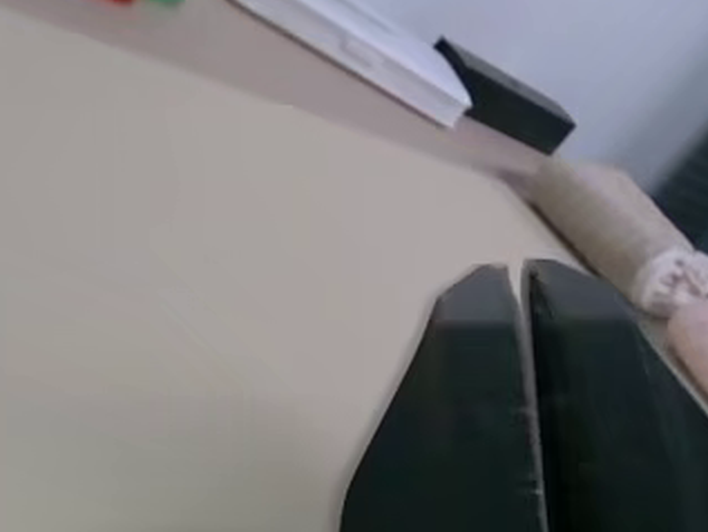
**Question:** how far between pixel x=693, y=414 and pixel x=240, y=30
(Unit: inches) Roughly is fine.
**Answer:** 19 inches

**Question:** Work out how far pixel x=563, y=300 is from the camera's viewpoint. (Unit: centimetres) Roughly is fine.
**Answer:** 8 centimetres

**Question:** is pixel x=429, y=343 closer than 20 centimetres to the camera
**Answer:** Yes

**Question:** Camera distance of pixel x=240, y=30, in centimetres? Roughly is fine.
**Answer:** 53 centimetres

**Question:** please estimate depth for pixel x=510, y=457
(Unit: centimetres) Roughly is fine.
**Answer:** 6 centimetres

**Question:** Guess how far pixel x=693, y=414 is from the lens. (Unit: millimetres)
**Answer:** 70 millimetres

